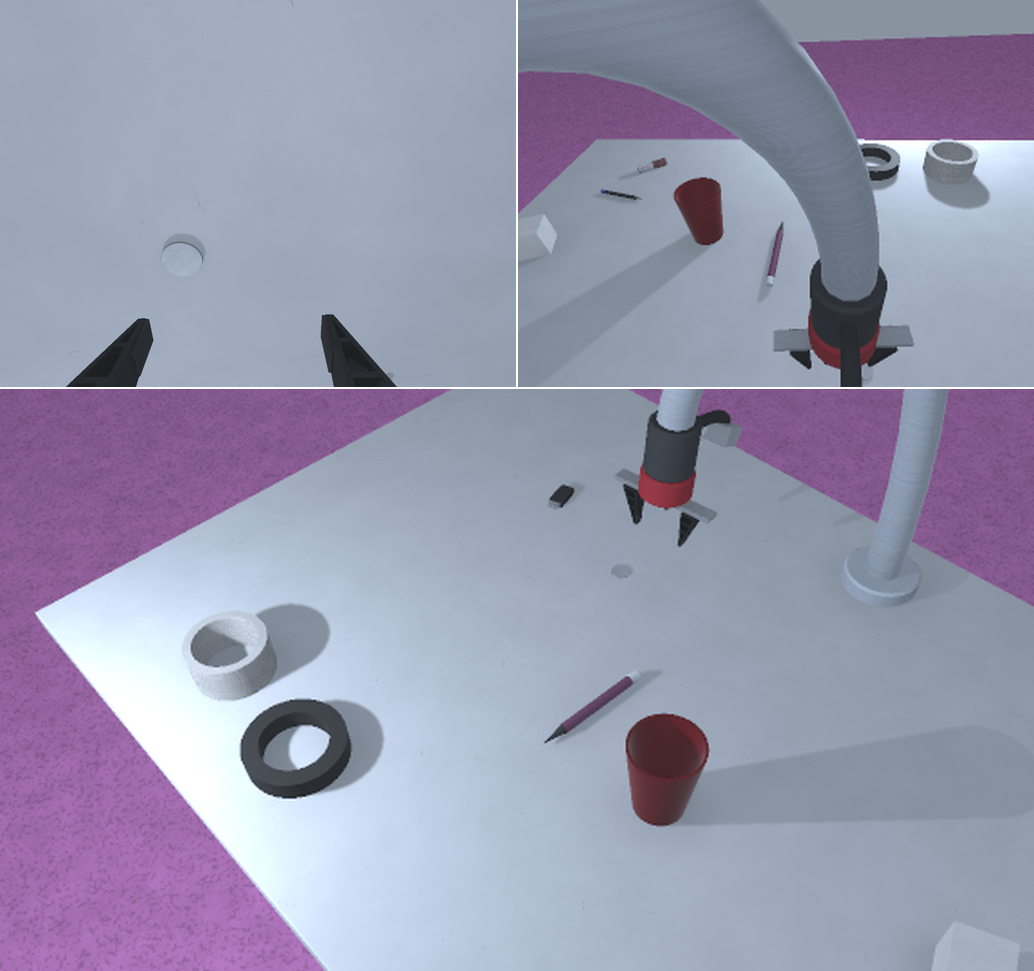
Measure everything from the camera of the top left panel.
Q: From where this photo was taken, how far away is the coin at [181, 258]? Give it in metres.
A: 0.181 m
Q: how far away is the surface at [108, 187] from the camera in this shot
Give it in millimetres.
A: 164 mm
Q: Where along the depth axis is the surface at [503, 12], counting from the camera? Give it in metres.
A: 0.129 m
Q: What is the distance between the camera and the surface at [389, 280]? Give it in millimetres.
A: 189 mm
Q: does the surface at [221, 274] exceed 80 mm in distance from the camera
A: yes
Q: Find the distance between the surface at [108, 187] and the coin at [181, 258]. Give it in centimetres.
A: 5.4 cm
